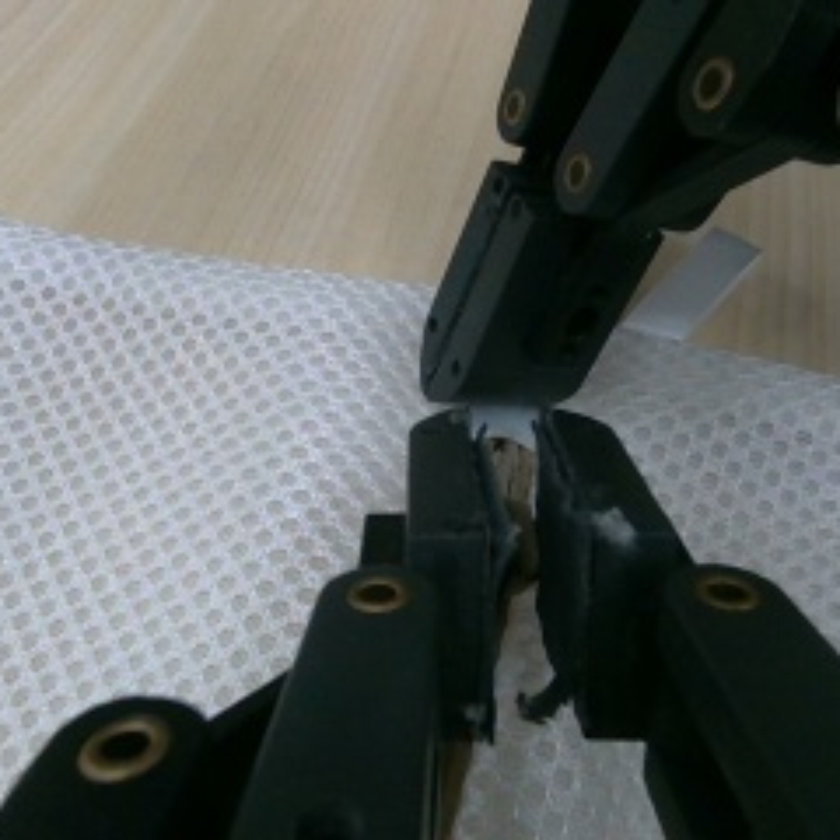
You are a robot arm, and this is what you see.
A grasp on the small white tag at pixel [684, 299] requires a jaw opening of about 1.0cm.
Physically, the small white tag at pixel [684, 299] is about 2.5cm in length.
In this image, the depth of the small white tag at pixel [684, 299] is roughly 14.0cm.
